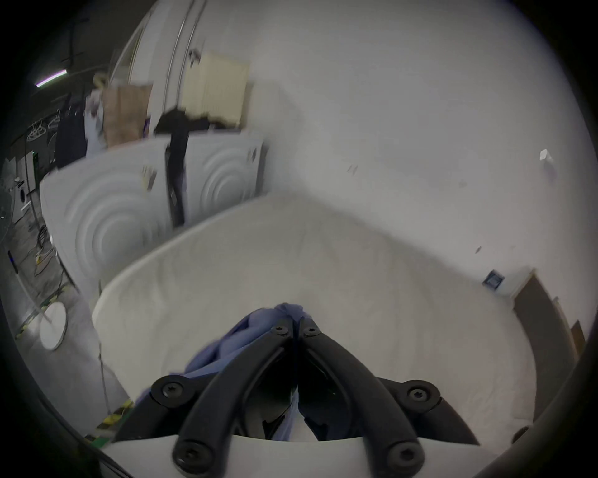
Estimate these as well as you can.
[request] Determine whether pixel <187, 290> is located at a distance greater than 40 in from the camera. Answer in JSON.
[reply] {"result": false}
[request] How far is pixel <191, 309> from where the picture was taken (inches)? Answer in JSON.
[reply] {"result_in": 14.5}
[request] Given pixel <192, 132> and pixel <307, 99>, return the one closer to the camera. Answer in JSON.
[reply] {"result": "pixel <192, 132>"}
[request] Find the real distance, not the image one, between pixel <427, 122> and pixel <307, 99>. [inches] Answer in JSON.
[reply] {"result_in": 28.4}
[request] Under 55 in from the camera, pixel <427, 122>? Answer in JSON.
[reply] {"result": true}
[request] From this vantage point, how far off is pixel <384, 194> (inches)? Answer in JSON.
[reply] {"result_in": 37.5}
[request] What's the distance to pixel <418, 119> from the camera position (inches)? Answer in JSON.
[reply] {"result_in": 26.1}
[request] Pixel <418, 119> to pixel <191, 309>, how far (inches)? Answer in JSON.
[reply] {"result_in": 49.6}
